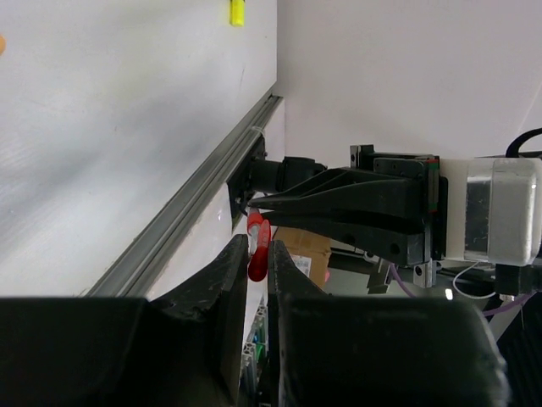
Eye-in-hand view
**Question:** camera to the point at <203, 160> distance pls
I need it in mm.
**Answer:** Close to 462 millimetres.

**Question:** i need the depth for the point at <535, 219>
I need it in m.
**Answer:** About 0.130 metres.

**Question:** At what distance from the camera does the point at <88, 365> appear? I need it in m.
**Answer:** Around 0.030 metres.

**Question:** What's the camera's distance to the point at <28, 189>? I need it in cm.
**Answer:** 21.1 centimetres or so.

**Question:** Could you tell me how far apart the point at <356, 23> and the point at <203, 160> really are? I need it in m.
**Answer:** 0.487 metres

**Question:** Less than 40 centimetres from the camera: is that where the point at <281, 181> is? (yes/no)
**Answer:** No

